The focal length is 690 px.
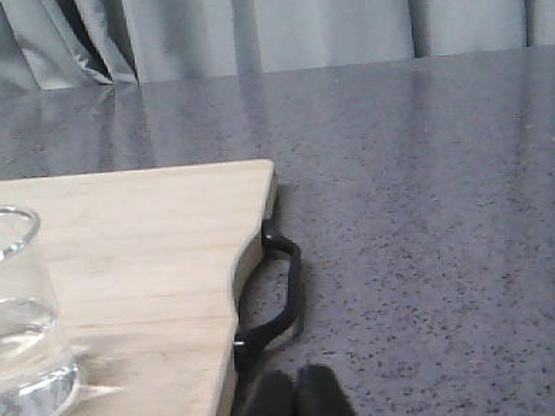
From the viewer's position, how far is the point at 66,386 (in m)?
0.226

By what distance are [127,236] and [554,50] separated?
1.640 feet

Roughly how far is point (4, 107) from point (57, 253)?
16.90 inches

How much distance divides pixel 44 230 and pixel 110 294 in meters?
0.093

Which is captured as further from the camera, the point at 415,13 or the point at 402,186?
the point at 415,13

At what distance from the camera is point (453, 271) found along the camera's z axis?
1.018 feet

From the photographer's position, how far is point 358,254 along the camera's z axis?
33.7cm

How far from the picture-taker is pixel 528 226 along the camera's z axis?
34.2cm

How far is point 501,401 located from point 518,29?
0.546m

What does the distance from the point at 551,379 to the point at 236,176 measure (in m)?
0.220

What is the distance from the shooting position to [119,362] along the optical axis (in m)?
0.245

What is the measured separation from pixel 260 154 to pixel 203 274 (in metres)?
0.211

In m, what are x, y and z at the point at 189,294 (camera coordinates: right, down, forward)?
(-0.036, 0.035, 0.282)

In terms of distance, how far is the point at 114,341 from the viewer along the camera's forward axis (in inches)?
10.16

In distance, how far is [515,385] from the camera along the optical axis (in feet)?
0.772

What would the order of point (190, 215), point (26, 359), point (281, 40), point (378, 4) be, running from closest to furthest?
point (26, 359) → point (190, 215) → point (378, 4) → point (281, 40)

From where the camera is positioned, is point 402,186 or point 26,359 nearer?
point 26,359

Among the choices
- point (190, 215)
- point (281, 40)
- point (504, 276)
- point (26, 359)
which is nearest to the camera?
point (26, 359)

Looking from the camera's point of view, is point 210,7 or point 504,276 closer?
point 504,276

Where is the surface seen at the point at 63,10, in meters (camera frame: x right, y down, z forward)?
(-0.217, -0.199, 0.725)

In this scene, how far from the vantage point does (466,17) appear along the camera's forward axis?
69.8cm

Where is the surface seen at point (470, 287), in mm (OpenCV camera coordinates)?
(83, 34, 297)

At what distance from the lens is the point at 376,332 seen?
27.4 cm
